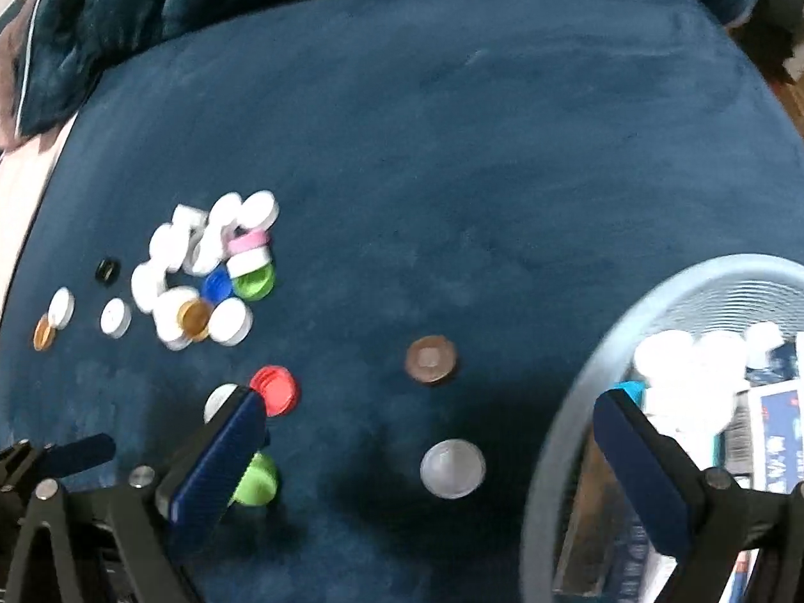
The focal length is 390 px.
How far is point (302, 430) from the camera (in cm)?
20.9
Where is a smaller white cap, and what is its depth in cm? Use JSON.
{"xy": [115, 320], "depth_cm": 24.0}
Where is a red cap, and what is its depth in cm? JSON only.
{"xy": [275, 383], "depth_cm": 21.1}
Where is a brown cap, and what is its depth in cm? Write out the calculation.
Position in the image: (431, 357)
Edges: (405, 360), (457, 360)
Size in pixels = 457 - 405 = 52 px
Real size ≈ 2.7 cm
Distance from the camera = focal length * real size / size in pixels = 390 * 2.7 / 52 = 20.2 cm
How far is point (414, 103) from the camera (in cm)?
28.8
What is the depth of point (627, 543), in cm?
10.5
